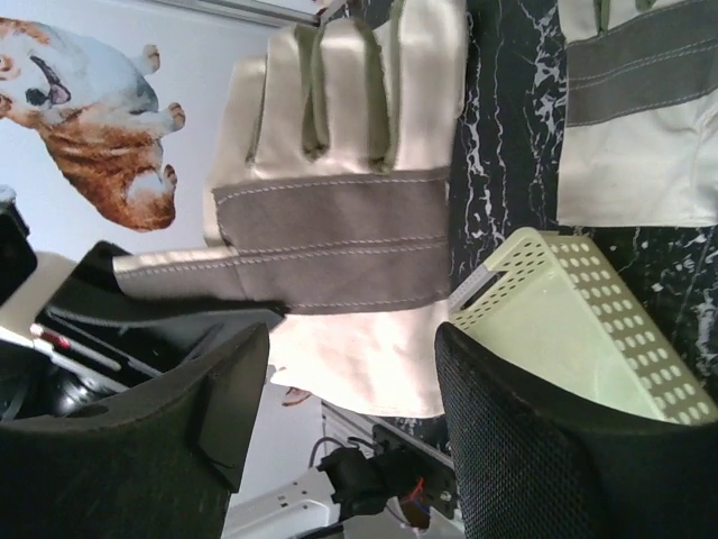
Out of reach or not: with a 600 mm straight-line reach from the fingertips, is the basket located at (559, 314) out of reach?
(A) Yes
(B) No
(B) No
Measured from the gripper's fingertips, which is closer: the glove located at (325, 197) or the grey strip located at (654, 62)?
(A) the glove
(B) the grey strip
(A) the glove
